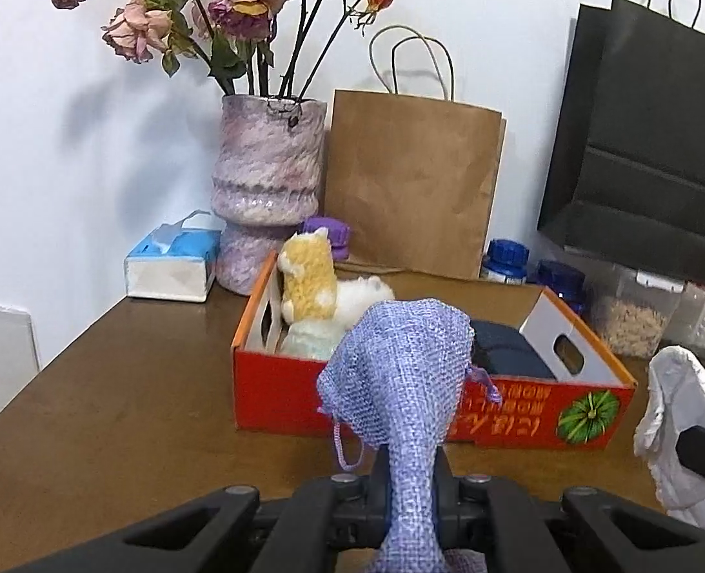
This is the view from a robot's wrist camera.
pixel (235, 6) camera range: 37.7 cm
pixel (311, 376) camera range: 32.8 cm
pixel (556, 132) camera range: 57.2 cm
